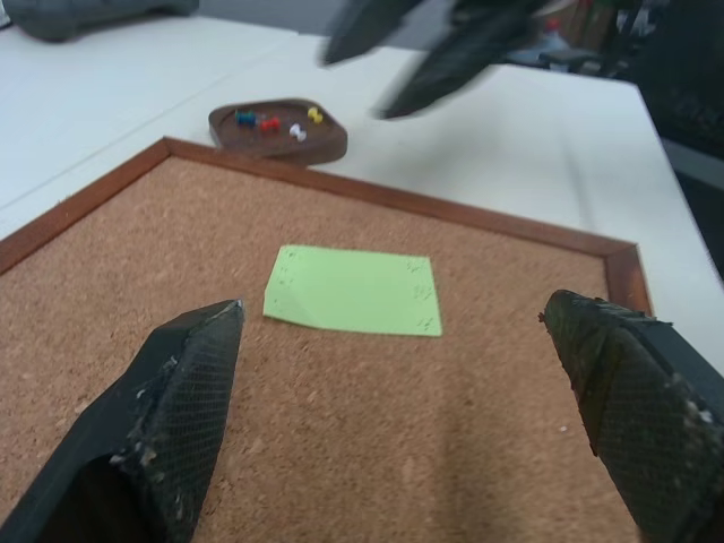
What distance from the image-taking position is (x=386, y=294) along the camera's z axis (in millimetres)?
201

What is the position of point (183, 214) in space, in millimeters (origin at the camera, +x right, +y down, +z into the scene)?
(-94, -32, 236)

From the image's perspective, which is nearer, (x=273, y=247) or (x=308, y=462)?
(x=308, y=462)

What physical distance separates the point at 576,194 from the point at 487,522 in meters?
0.239

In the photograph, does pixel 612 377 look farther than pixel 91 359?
No

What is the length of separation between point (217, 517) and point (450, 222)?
0.592 feet

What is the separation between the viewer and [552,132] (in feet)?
1.245

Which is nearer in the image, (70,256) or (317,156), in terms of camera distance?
(70,256)

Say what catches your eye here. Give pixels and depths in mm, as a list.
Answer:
- tray (276, 127): 326 mm

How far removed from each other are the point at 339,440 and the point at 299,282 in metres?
0.079

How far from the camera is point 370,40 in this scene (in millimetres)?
207

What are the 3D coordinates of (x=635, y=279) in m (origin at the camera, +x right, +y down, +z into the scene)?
(0.135, 0.003, 0.218)

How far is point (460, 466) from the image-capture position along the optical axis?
0.470 ft

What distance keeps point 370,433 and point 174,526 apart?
0.304 feet

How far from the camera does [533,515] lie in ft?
0.438

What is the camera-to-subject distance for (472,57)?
0.183 meters

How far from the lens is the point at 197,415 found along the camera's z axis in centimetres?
7.3

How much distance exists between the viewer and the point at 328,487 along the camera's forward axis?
0.136 meters
